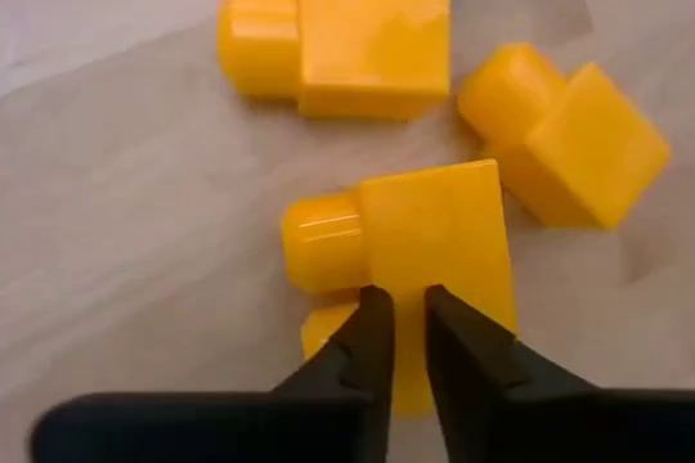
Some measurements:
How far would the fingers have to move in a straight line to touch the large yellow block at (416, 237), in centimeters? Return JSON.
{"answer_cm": 2.2}

